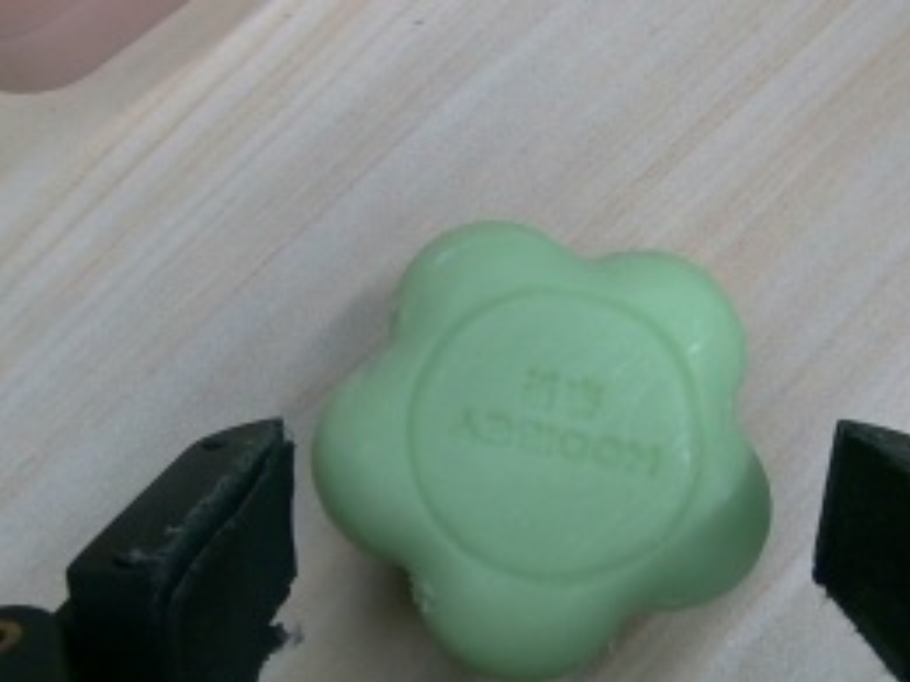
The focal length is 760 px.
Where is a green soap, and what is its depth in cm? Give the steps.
Position in the image: (544, 466)
Opposite edges: (346, 532), (741, 335)
Span in the image = √((741 − 346)² + (532 − 335)²) = 441 px
Physical span ≈ 6.0 cm
Distance = focal length × physical span / span in the image = 760 × 6.0 / 441 = 10.3 cm
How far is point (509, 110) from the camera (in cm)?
14.3
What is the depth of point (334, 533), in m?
0.13
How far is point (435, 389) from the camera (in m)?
0.10
